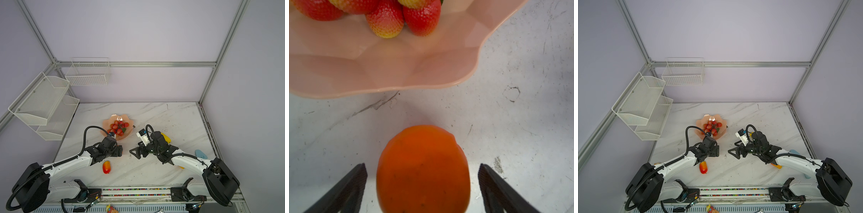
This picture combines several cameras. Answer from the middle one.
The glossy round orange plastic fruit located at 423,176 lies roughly 0.016 m from the fingertips.
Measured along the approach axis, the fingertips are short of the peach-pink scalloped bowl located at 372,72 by 0.045 m.
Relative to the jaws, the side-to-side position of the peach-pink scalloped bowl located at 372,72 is 0.042 m left.
